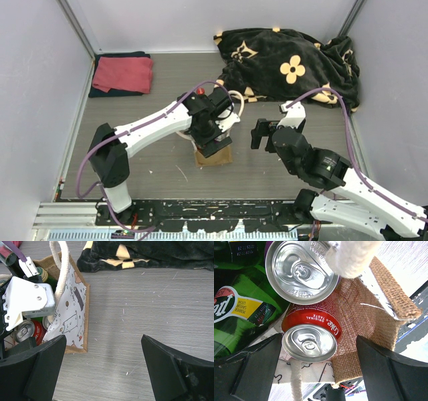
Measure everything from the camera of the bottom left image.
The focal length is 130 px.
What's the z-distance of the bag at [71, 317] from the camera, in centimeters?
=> 29.1 centimeters from the camera.
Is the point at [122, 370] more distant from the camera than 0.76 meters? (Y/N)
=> N
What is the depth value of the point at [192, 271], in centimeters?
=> The camera is 37.5 centimeters from the point at [192, 271].
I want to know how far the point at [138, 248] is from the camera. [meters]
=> 0.356 meters, roughly.
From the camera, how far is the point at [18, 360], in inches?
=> Maybe 3.0 inches.
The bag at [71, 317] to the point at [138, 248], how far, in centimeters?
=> Estimated: 26.3 centimeters.
